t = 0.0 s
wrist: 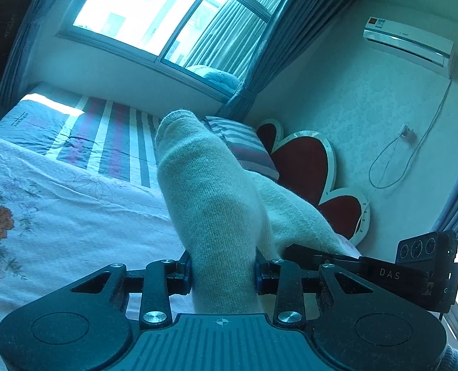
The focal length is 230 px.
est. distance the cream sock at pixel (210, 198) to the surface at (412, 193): 151.9 centimetres
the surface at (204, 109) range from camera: 198.9 centimetres
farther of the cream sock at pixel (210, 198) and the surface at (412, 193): the surface at (412, 193)
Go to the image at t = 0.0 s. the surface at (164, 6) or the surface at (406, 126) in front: the surface at (406, 126)
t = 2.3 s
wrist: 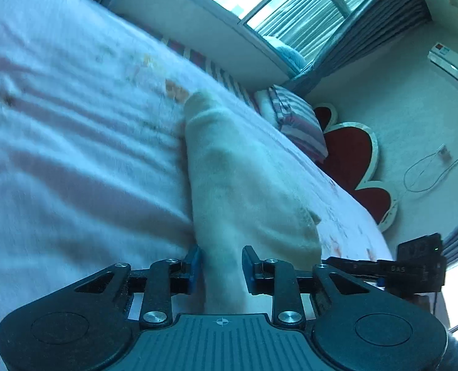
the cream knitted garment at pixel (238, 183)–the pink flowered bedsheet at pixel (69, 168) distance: 14.3 centimetres
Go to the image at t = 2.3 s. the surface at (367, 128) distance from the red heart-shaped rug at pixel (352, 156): 29.0 centimetres
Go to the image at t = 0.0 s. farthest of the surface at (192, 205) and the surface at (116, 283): the surface at (192, 205)
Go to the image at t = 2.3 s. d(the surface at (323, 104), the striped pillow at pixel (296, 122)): 84.9 centimetres
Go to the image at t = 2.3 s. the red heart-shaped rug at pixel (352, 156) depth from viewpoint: 173.6 centimetres
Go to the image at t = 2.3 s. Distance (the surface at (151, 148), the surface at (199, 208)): 9.3 centimetres
